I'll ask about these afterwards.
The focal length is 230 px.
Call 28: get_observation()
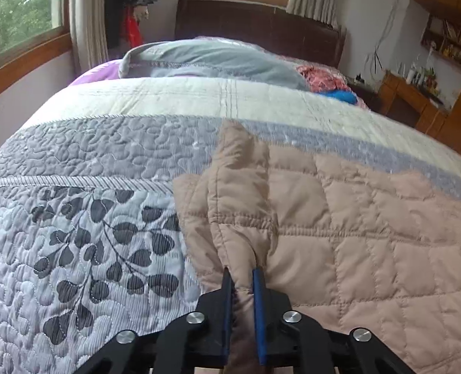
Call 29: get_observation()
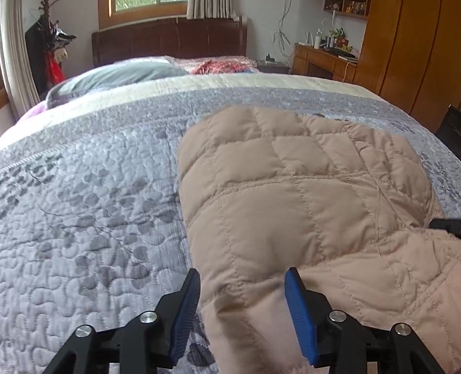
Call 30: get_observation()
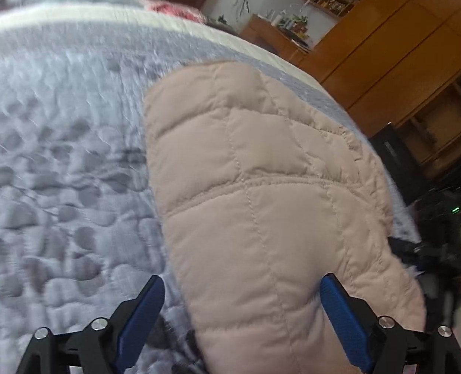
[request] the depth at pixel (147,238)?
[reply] 14.8 cm
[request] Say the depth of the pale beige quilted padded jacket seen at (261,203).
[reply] 11.8 cm
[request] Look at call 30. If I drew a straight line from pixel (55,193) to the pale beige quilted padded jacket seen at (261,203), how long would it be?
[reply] 14.1 cm
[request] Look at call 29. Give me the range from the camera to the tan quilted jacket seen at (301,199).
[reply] 14.1 cm
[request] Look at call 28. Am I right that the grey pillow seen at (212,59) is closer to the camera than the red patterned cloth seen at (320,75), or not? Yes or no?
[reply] yes
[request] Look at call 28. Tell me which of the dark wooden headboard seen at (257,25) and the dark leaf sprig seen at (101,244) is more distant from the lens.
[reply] the dark wooden headboard
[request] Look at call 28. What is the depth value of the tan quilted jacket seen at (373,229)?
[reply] 15.3 cm
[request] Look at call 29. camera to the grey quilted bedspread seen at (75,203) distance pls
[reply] 25.1 cm
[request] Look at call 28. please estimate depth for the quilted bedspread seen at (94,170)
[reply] 23.7 cm
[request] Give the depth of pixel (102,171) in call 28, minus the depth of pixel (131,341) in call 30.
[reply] 17.4 cm
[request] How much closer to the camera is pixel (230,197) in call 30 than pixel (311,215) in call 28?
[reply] 3.9 cm
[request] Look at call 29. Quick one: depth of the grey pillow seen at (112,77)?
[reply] 83.0 cm
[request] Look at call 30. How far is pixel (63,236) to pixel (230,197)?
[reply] 11.1 cm
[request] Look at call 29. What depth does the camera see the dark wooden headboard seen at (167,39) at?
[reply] 213.6 cm
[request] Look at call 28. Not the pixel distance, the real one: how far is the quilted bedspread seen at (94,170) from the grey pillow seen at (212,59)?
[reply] 62.8 cm
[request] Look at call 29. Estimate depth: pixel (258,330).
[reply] 10.2 cm
